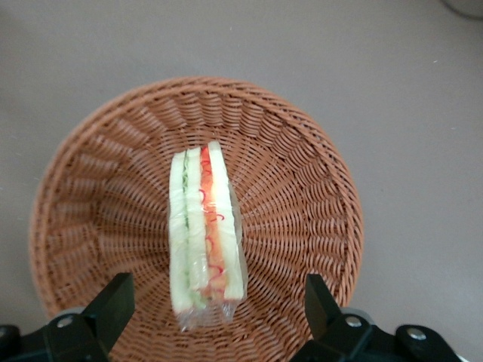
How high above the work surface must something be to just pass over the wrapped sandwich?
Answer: 0.131 m
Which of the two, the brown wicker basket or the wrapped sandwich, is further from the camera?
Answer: The brown wicker basket
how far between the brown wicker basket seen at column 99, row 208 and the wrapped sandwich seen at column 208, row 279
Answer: 0.162 m
